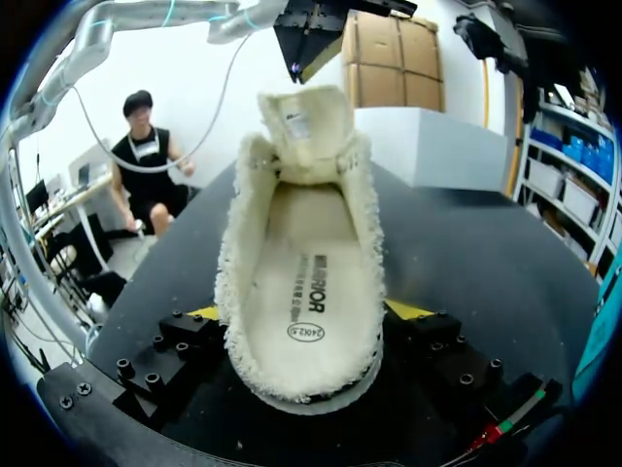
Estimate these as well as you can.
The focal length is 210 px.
Estimate the camera's range to the surface at x=382, y=216. (in m)
The camera is 0.240 m from the surface at x=382, y=216.
quick q: the surface at x=363, y=60 under 0.47 m from the cam?
No.
Estimate the distance from the camera to the surface at x=462, y=154. (in m)
About 0.296 m from the camera.
From the surface at x=363, y=60, how far is the surface at x=382, y=216 (m)?
Approximately 1.393 m.
What's the camera's distance to the surface at x=419, y=109 (m)?
The surface at x=419, y=109 sits about 0.254 m away.
How far is the surface at x=177, y=325 to the surface at x=453, y=134 (m)?
I'd say 0.429 m.
Quick check: how far is the surface at x=419, y=109 from the surface at x=462, y=154 (m)?
They're about 0.131 m apart.
How far does the camera sit from the surface at x=164, y=272 (m)?
Around 0.159 m.
